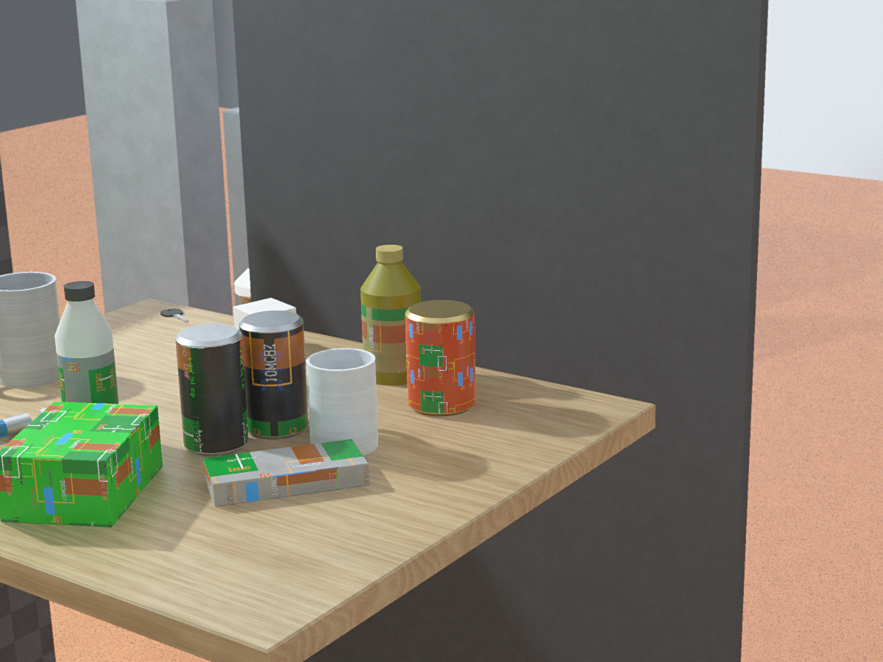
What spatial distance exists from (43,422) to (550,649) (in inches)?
35.87

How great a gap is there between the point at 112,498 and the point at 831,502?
2.027m

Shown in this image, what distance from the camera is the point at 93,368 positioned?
1572 millimetres

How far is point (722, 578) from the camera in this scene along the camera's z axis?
1.955 metres

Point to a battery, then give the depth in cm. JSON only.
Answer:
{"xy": [14, 424], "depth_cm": 163.8}

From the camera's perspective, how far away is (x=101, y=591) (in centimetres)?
130.5

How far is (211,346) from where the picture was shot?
153.9 centimetres

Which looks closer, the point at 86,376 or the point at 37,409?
the point at 86,376

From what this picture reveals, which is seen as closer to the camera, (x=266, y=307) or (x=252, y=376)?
(x=252, y=376)

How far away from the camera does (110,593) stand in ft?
4.264

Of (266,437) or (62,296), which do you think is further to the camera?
(62,296)

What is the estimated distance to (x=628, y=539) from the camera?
2.023 m

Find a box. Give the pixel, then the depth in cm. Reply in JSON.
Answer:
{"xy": [79, 464], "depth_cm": 140.6}

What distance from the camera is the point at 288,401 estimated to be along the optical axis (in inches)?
63.19

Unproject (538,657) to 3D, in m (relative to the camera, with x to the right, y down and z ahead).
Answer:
(0.134, 0.453, 2.166)

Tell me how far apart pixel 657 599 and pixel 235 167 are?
1858 millimetres

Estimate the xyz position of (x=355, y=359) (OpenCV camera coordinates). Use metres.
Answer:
(-0.088, 0.029, 1.599)

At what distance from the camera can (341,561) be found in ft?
4.415

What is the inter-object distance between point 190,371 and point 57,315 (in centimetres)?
31.8
